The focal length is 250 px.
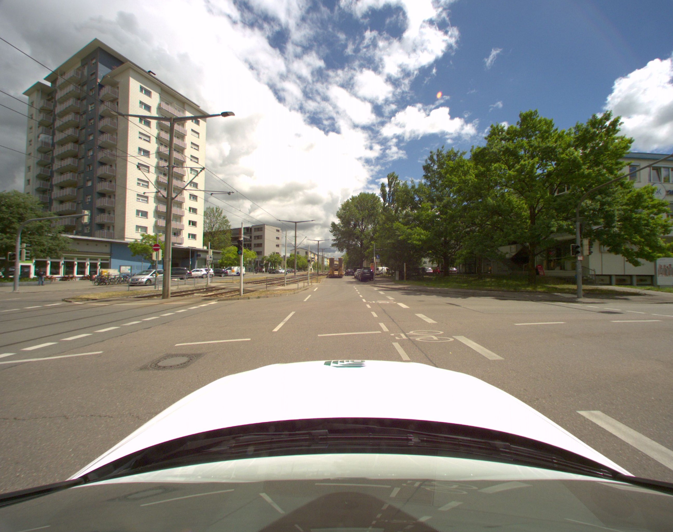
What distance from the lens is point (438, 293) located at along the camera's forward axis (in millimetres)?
16215

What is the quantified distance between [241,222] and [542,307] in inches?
565

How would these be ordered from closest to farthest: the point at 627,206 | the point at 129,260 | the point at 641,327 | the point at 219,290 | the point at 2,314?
the point at 641,327, the point at 2,314, the point at 627,206, the point at 219,290, the point at 129,260

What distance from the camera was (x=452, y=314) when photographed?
833cm

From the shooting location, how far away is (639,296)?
528 inches

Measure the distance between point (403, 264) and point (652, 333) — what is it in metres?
24.1

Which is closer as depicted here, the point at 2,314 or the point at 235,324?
the point at 235,324

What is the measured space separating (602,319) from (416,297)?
7.47 meters

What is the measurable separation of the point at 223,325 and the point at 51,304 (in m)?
10.5

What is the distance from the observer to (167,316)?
8.47 m

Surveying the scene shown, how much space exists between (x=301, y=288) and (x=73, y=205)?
55.9 m

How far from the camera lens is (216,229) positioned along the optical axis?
240 feet

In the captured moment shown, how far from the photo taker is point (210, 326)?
6.98 m

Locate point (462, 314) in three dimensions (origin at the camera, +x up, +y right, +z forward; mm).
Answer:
(-1633, 4037, 8357)

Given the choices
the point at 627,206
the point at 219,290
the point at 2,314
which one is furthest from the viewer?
the point at 219,290

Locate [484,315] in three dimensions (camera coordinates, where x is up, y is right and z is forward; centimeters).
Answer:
(-163, 464, 816)

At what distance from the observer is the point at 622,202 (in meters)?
13.4

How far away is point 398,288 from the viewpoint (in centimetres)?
1924

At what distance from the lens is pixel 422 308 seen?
9672mm

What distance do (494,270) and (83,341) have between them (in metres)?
38.0

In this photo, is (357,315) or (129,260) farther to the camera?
(129,260)

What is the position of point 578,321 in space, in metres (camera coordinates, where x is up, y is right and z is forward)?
(-1.57, 6.58, 6.98)

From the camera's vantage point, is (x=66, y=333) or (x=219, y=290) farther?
(x=219, y=290)
